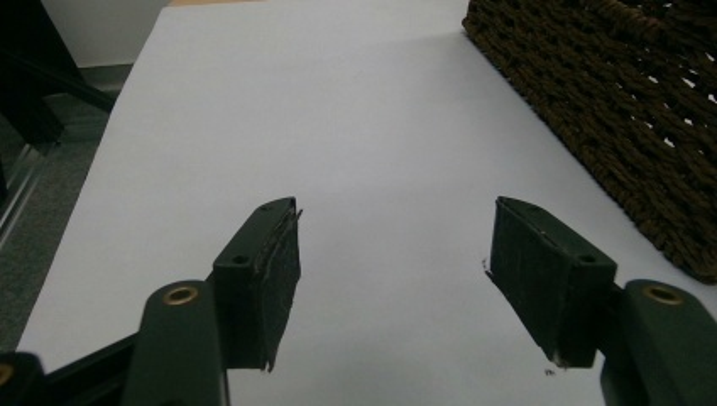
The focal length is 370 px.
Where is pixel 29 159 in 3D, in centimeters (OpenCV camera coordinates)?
(-103.2, -13.6, 114.1)

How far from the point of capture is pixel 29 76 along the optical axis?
3.483 feet

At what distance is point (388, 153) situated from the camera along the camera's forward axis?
216 mm

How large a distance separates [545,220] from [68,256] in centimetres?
19.7

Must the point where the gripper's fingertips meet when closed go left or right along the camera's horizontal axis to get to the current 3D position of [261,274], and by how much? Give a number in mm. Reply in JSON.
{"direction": "left", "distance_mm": 29}

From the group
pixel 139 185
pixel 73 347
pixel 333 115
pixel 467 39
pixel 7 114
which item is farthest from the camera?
pixel 7 114

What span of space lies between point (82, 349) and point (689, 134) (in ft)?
0.860

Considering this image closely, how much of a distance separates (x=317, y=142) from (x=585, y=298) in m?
0.175

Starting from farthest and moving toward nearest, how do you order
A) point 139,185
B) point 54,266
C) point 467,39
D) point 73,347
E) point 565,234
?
point 467,39 > point 139,185 > point 54,266 > point 73,347 > point 565,234

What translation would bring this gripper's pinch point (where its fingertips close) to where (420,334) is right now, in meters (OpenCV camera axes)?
(0.015, 0.045, 0.032)

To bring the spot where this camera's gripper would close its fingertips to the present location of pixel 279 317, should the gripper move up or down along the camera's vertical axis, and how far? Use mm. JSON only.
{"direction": "down", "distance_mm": 19}

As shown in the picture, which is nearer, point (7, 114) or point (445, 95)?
point (445, 95)

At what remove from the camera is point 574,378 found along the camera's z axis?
0.135 m

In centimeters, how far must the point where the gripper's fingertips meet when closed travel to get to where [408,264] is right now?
5.9

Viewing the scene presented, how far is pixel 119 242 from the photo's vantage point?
0.570 feet

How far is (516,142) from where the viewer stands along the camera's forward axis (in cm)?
22.4

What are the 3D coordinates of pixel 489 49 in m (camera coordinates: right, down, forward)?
(0.101, -0.119, 0.284)

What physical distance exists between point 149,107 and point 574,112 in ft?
0.878

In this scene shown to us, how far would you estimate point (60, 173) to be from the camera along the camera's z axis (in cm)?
110.4

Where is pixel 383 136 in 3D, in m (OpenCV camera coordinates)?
(0.015, -0.041, 0.227)

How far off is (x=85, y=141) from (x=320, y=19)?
1.219 metres

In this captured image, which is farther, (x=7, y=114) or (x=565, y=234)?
(x=7, y=114)

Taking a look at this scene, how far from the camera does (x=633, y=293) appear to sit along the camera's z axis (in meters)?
0.066

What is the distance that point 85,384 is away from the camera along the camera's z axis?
0.060 m

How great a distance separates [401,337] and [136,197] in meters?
0.153

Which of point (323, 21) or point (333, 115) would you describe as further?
point (323, 21)

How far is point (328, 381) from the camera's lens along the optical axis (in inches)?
5.28
